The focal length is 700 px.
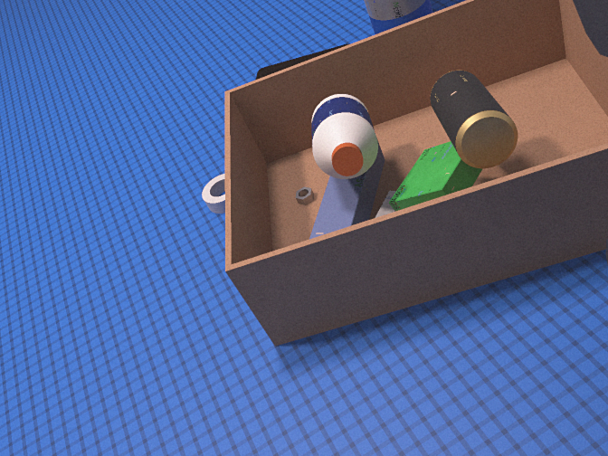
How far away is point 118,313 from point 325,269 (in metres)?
0.310

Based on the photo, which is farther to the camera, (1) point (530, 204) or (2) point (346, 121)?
(2) point (346, 121)

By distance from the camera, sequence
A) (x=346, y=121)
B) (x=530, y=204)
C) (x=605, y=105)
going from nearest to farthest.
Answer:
(x=530, y=204), (x=346, y=121), (x=605, y=105)

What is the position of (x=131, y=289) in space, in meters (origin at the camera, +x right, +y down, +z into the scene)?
(-0.208, 0.075, 0.842)

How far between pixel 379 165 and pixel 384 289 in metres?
0.204

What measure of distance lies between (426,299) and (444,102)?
18.8cm

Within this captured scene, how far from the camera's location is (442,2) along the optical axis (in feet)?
3.411

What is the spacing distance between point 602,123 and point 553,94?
0.078 metres

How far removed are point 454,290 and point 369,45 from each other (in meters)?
0.313

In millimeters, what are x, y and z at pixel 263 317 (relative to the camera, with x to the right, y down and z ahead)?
(-39, 86, 672)

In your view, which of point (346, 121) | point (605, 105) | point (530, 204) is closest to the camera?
point (530, 204)

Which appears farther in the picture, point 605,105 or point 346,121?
point 605,105

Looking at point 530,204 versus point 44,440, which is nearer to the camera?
point 530,204

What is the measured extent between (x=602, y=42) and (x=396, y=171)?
48.8 centimetres

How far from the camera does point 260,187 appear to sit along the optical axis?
836 mm

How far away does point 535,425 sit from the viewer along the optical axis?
55.7 cm

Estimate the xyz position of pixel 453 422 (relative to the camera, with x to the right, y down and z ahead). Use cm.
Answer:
(12.4, 16.0, 58.3)

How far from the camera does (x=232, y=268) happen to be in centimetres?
62.5

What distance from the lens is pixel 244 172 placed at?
78.6 centimetres

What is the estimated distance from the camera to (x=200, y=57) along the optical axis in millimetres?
1198

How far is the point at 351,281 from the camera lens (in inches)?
25.53

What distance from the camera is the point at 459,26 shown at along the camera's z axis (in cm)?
80.6

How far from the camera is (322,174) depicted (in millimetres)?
860
